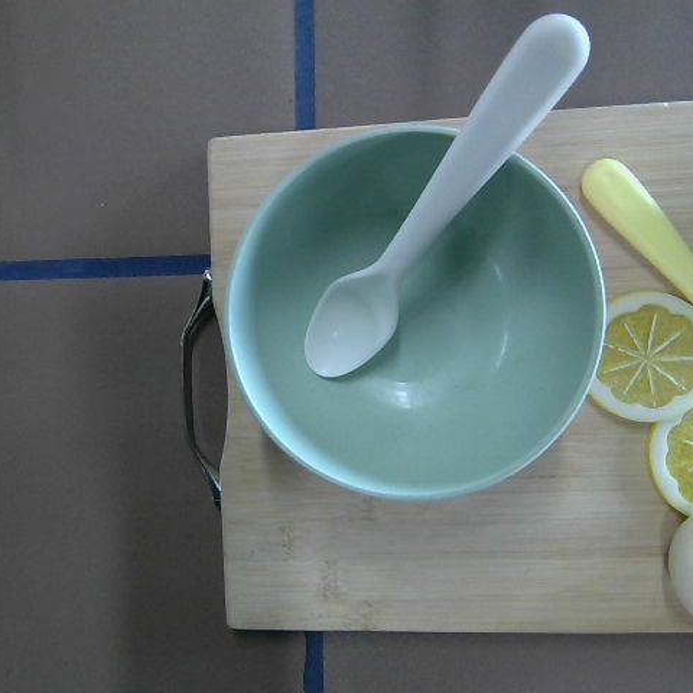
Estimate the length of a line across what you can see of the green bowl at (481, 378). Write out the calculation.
Real size: about 13.5 cm
Edge pixels: (240, 246), (589, 383)
Size in the image = sqrt((589 - 240)^2 + (383 - 246)^2) = 375 px
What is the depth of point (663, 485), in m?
0.301
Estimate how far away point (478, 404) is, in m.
0.271
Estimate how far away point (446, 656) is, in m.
0.330
